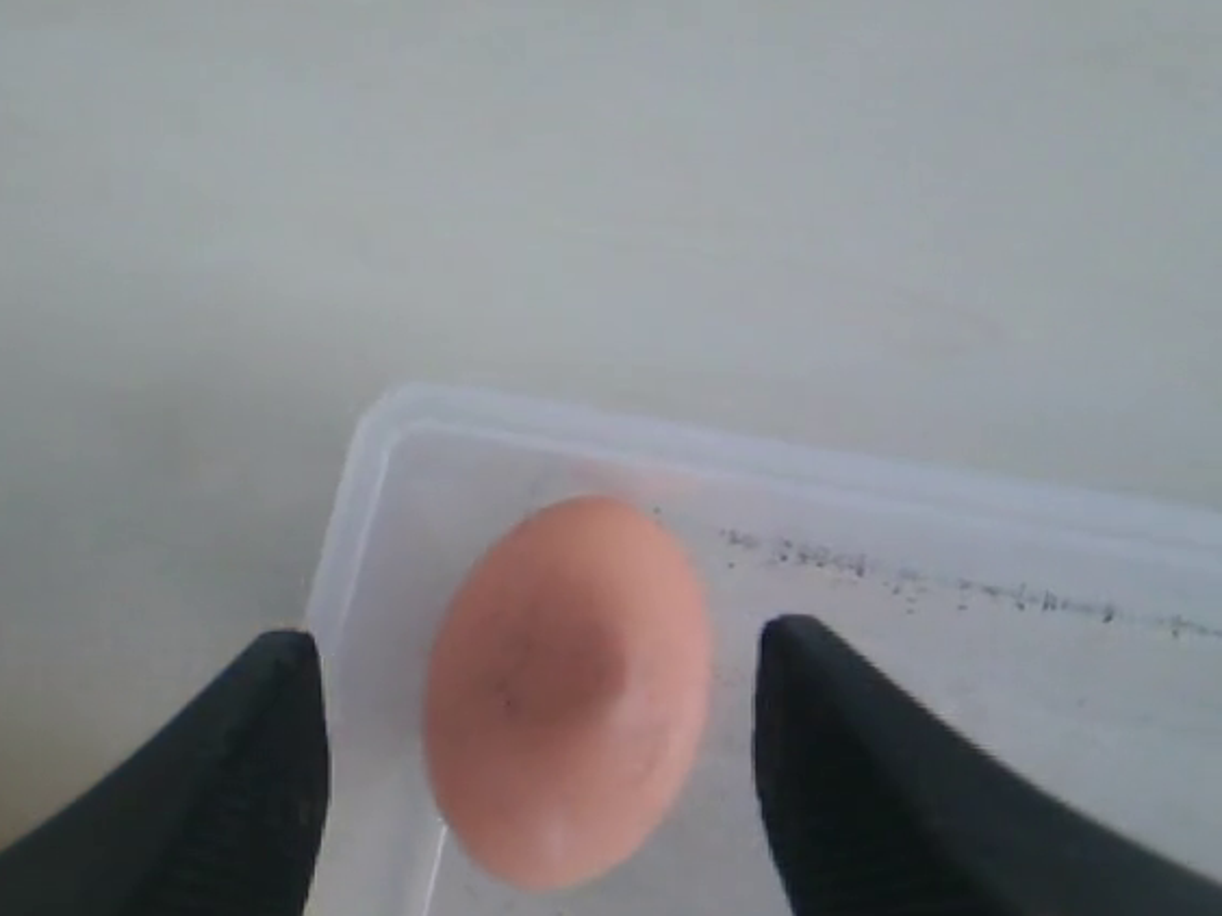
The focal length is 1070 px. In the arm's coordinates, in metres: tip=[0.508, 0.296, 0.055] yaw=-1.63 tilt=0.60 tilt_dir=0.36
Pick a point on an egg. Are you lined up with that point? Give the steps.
Egg: at (571, 687)
Where the gripper would land if lowered straight down: (585, 689)
Offset right in the image ≈ -0.002 m
Offset up in the image ≈ 0.000 m
Image right, in the arm's axes = (cos(yaw), sin(yaw)) = (cos(-1.63), sin(-1.63)) = (-0.059, -0.998)
Image up, in the arm's axes = (-sin(yaw), cos(yaw)) = (0.998, -0.059)
Move = offset right × image right + offset up × image up = -0.002 × (-0.059, -0.998) + 0.000 × (0.998, -0.059) = (0.000, 0.002) m
New position = tip + move = (0.508, 0.296) + (0.000, 0.002) = (0.508, 0.298) m
Length of the move = √(0.000² + 0.002²) = 0.002 m
Lined up (within 0.02 m)? 0.002 < 0.02, so yes
